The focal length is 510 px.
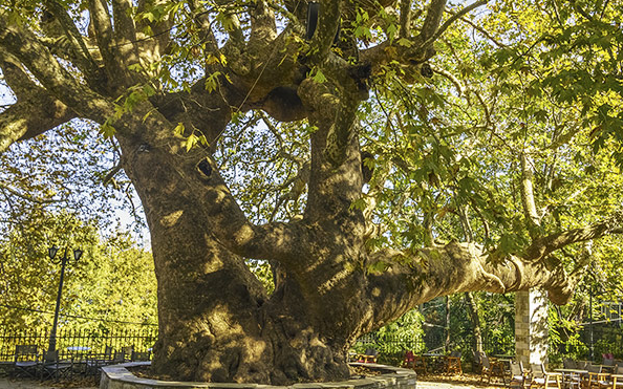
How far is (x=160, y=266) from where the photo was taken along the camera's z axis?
10.1 m

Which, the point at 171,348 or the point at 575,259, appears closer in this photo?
the point at 171,348

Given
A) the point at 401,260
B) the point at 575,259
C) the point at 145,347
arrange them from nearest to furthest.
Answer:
the point at 401,260
the point at 575,259
the point at 145,347

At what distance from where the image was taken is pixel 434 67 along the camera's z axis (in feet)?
39.2

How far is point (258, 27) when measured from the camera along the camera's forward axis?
11.0 meters

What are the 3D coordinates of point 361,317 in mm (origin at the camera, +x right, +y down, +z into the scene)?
(998, 2424, 9875)

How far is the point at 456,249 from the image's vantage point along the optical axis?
35.5ft

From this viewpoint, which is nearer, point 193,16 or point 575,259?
point 193,16

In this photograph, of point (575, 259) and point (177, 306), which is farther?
point (575, 259)

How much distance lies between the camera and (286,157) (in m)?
13.7

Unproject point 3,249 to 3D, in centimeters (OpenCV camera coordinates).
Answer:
(-926, 171, 1658)

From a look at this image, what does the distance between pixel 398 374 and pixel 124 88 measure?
8.16 m

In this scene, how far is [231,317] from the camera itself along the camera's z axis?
32.3 feet

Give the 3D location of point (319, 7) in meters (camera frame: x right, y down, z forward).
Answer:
(0.10, -1.83, 5.16)

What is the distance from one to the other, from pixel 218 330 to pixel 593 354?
1601 centimetres

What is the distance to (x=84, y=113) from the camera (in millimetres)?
8618

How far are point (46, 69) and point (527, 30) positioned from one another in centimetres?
937

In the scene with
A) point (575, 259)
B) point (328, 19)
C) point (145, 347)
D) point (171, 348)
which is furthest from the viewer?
point (145, 347)

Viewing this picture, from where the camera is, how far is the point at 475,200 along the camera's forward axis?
5623mm

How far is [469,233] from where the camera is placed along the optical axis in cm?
1241

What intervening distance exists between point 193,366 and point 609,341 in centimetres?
1850

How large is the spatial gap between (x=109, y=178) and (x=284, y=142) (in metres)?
4.52

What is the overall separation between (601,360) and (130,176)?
60.9 feet
